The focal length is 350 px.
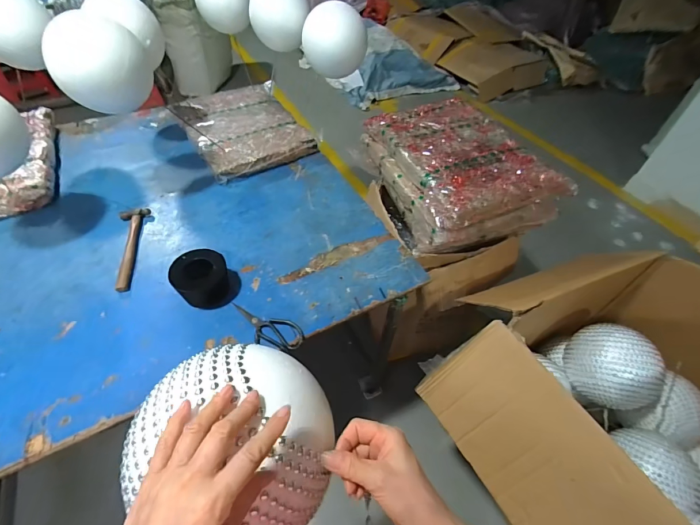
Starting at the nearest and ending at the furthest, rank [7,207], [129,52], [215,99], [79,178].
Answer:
[129,52], [7,207], [79,178], [215,99]

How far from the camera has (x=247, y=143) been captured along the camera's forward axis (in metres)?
1.169

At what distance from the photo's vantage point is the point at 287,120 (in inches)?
50.92

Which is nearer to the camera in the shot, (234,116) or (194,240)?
(194,240)

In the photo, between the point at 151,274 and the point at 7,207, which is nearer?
the point at 151,274

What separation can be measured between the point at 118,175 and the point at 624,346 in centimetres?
151.7

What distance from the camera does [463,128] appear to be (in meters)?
1.097

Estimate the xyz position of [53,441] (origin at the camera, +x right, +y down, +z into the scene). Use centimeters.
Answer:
(-50.9, 30.6, 59.3)

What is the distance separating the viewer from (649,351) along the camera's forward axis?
0.824 m

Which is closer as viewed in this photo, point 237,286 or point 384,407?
point 237,286

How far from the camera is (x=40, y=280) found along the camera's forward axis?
0.835m

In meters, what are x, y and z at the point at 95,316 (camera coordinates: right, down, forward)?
(-0.564, 0.119, 0.768)

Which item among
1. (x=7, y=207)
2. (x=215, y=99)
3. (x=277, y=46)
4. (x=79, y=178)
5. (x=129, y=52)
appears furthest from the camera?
(x=215, y=99)

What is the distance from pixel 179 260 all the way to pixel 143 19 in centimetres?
70.5

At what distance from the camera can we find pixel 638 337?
838 mm

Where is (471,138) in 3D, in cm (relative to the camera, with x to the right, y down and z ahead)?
(37.1, -38.0, 105.9)

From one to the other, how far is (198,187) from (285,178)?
27.5 centimetres

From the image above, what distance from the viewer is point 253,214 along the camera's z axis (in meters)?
1.001

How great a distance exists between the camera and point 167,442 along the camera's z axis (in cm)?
25.5

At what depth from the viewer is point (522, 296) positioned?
0.972 m

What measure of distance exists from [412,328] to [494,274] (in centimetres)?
35.1

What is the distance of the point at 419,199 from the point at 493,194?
0.187 m

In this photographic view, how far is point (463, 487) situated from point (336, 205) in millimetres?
1082
